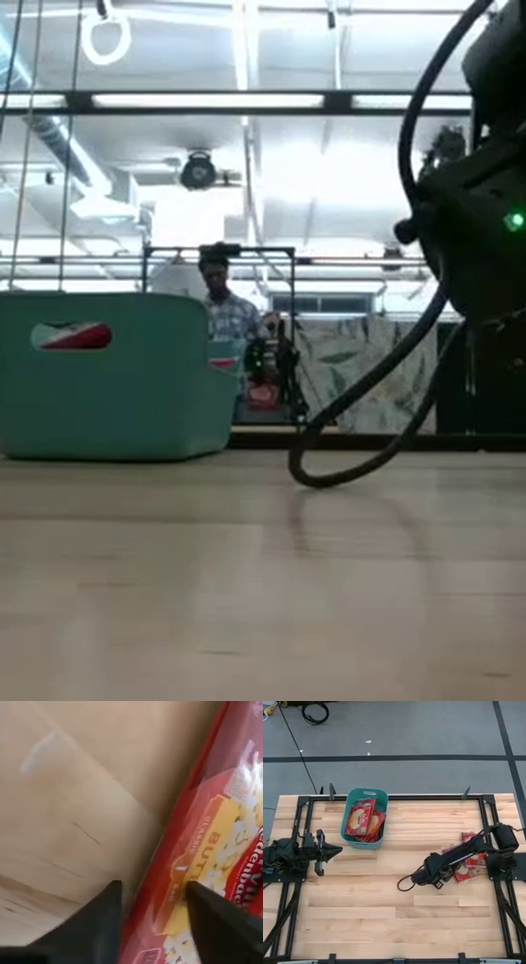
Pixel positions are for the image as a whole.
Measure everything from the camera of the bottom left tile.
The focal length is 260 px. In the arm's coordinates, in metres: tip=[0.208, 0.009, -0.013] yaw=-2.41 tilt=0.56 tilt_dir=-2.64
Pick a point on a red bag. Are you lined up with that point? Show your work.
Red bag: at (239, 837)
Spot straight below the gripper: (157, 890)
Gap right in the image: about 0.033 m
Gap up in the image: about 0.020 m
Image right, in the arm's axes = (cos(yaw), sin(yaw)) = (cos(-2.41), sin(-2.41)) = (-0.744, -0.668)
Image up, in the arm's axes = (-sin(yaw), cos(yaw)) = (0.668, -0.744)
Move = gap right * image right + gap up * image up = 0.033 * (-0.744, -0.668) + 0.020 * (0.668, -0.744) = (-0.011, -0.037) m
Goal = tip + move = (0.208, 0.009) + (-0.011, -0.037) = (0.197, -0.028) m
Distance to move = sqrt((-0.011)^2 + (-0.037)^2) = 0.039 m
Lined up (within 0.02 m)? 0.039 >= 0.02, so no
